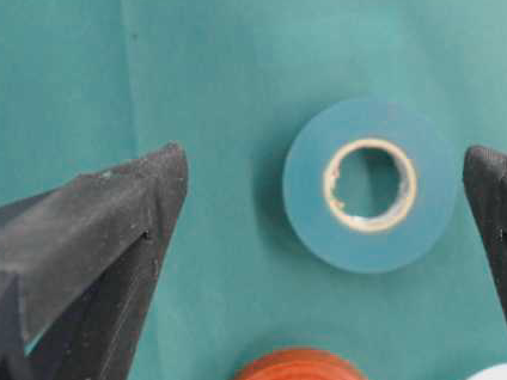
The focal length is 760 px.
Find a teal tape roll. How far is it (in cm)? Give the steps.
Location: (379, 244)
Opposite edges: (348, 269), (390, 103)
Size in the image = √((390 - 348)² + (269 - 103)²) = 171 px
Real size ≈ 7.0 cm
Distance from the camera = focal length · real size / size in the image = 760 · 7.0 / 171 = 31.1 cm
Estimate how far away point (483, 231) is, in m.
0.154
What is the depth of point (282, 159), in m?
0.325
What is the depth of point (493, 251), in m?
0.149
